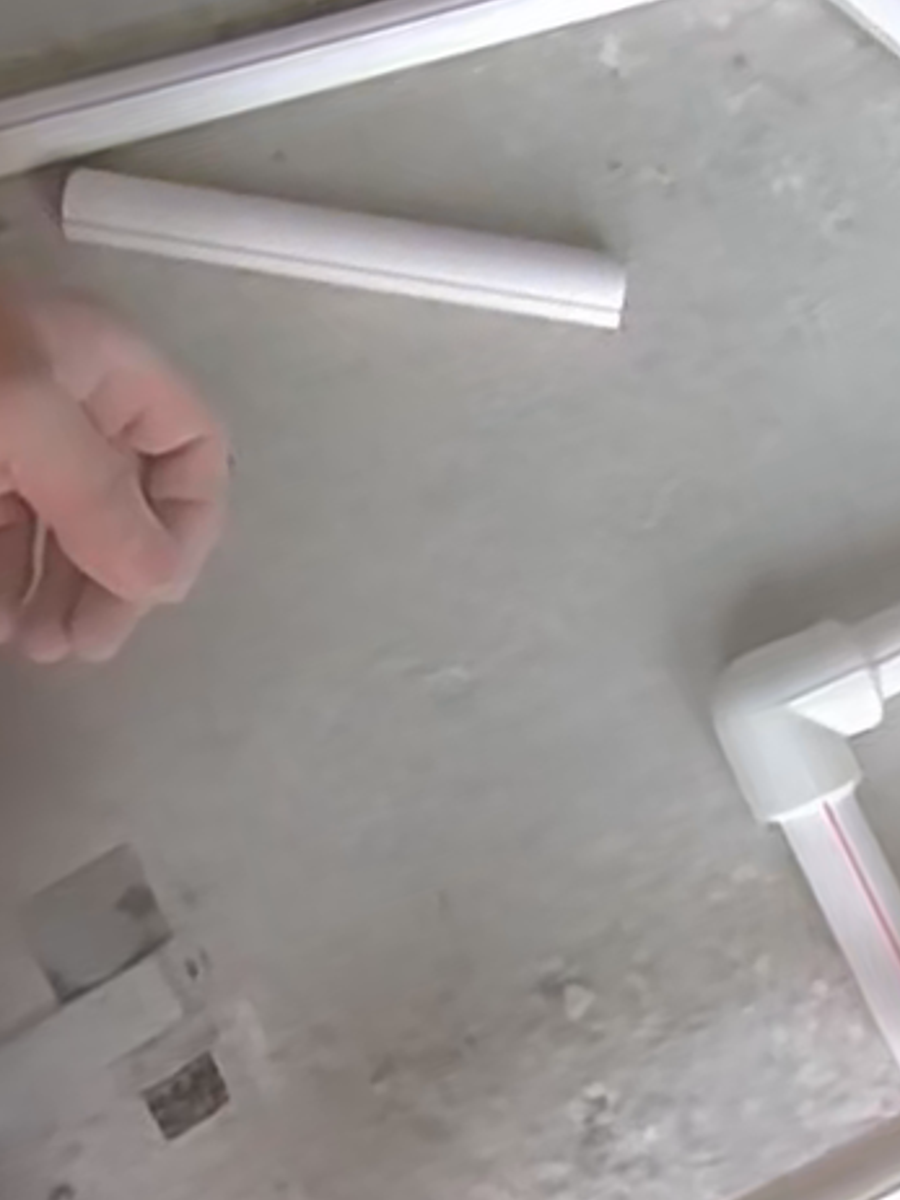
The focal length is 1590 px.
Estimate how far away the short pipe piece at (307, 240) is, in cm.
55.4
